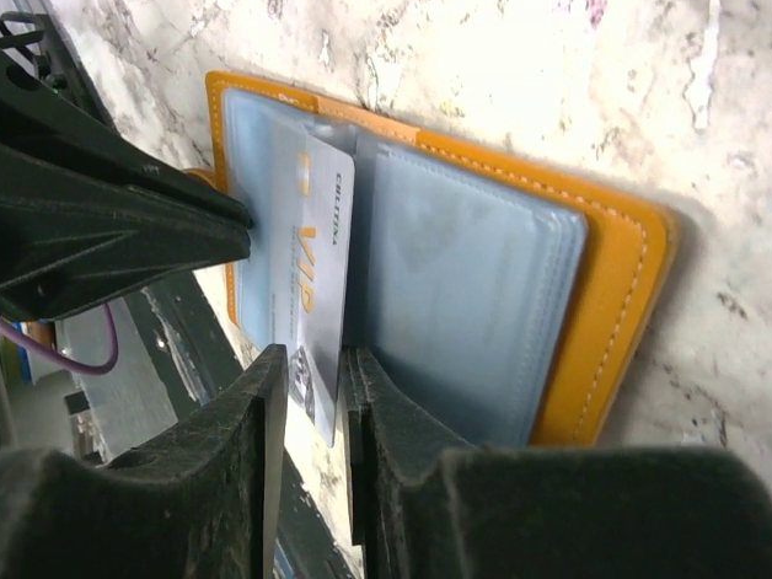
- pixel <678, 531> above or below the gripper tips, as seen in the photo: below
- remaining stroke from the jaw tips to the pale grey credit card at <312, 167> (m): 0.03
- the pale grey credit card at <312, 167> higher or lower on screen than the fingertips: higher
